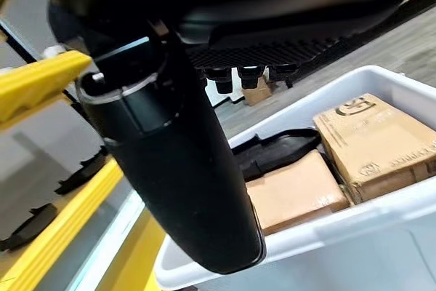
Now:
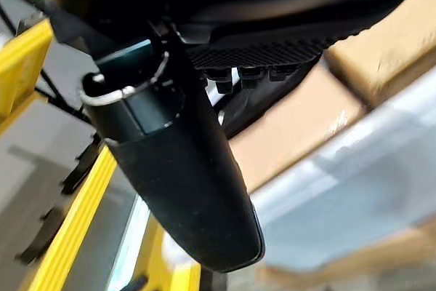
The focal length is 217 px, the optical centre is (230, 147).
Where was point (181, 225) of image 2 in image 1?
on the gripper
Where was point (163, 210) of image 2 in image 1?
on the gripper
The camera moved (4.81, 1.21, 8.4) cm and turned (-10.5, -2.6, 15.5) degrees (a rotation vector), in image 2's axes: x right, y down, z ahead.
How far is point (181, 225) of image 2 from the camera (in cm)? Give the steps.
Same point in image 1: it moves with the camera, so can't triangulate
Depth ≈ 6.8 cm
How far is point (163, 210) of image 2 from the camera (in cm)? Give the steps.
Same point in image 1: it moves with the camera, so can't triangulate
Depth ≈ 6.5 cm
